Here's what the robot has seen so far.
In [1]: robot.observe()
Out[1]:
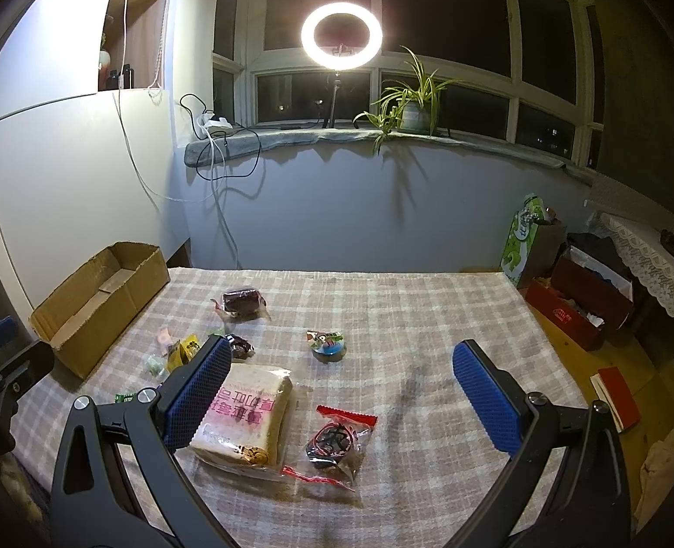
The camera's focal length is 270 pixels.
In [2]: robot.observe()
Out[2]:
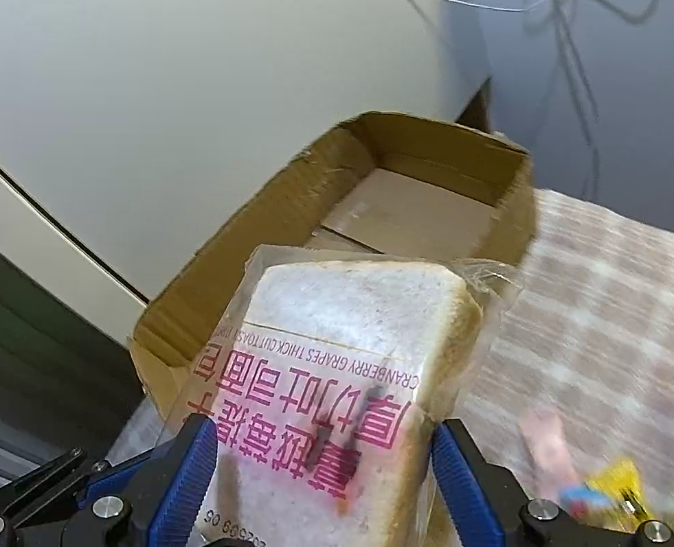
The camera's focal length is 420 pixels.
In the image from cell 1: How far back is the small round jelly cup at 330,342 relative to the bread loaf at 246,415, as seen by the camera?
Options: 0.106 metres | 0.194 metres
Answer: 0.106 metres
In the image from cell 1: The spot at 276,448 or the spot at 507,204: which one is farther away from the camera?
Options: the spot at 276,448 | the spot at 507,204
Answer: the spot at 507,204
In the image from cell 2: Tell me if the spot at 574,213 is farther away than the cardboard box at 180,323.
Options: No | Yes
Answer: No
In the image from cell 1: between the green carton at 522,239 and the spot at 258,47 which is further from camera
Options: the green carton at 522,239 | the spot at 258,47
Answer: the spot at 258,47
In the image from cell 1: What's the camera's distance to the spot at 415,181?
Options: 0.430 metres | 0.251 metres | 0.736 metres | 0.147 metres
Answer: 0.736 metres
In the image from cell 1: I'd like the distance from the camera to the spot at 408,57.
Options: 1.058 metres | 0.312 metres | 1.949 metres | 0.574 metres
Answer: 1.058 metres
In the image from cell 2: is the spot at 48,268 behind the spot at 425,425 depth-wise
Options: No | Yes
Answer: Yes
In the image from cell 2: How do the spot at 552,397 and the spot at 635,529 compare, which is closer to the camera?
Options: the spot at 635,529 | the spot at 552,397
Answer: the spot at 635,529
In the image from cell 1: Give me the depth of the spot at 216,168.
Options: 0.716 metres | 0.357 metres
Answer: 0.716 metres
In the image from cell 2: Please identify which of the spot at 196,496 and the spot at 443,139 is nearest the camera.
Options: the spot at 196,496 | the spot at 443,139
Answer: the spot at 196,496
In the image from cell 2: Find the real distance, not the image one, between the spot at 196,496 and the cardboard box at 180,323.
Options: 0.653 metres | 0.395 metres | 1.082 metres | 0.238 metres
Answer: 0.238 metres
